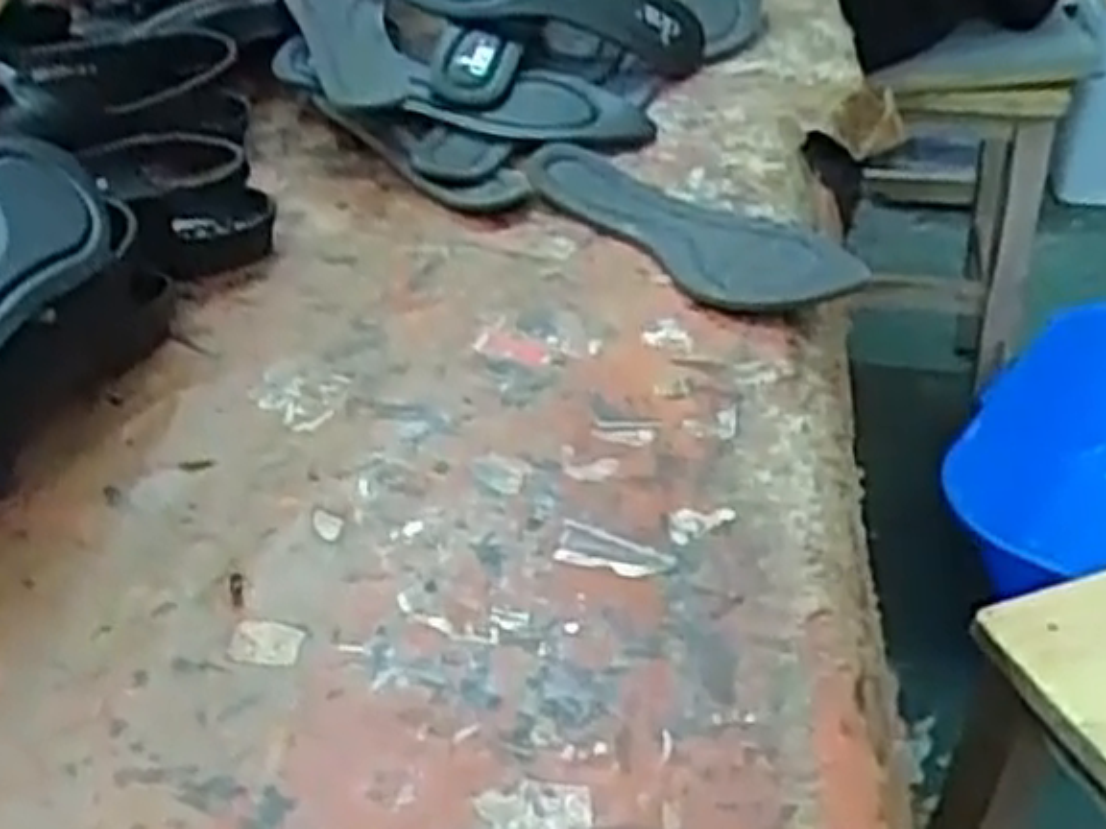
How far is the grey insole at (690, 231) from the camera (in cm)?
77.0
